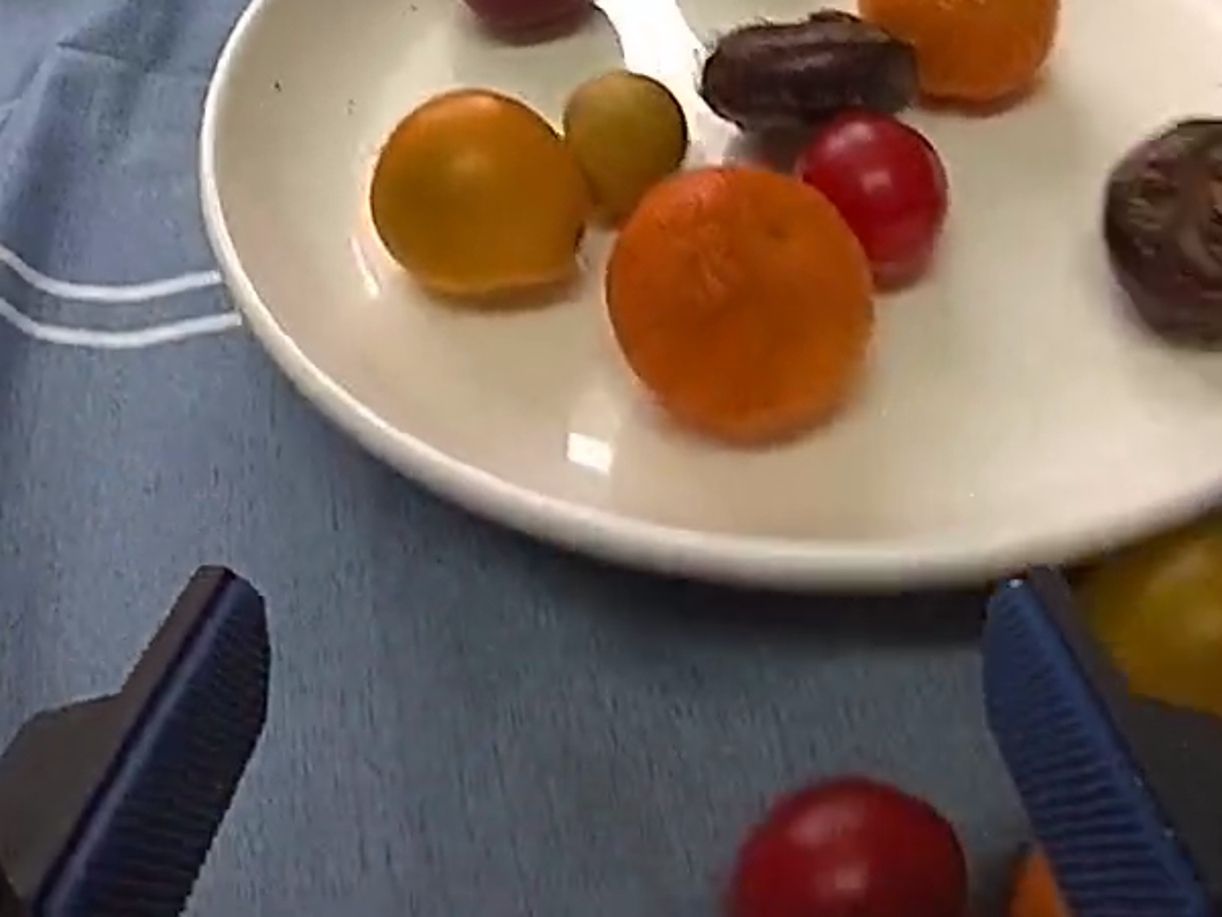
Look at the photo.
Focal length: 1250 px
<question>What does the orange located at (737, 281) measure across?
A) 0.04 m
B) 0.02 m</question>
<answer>A</answer>
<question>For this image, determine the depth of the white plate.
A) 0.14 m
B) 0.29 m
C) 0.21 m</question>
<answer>C</answer>
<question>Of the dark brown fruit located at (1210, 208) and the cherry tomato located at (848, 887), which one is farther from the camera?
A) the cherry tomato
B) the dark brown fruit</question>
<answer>B</answer>
